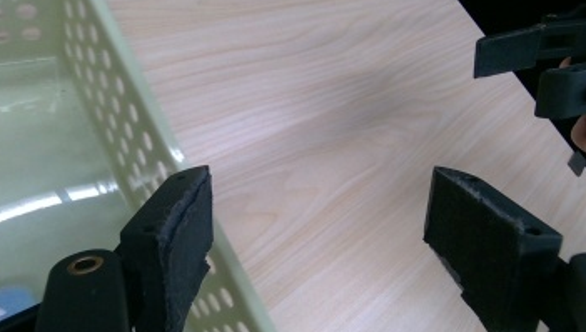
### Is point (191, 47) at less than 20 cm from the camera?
no

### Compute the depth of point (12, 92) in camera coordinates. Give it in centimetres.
20

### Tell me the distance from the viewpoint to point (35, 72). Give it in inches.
8

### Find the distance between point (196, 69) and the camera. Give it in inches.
11

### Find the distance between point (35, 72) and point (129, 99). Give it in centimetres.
10

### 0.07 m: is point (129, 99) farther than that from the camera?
yes

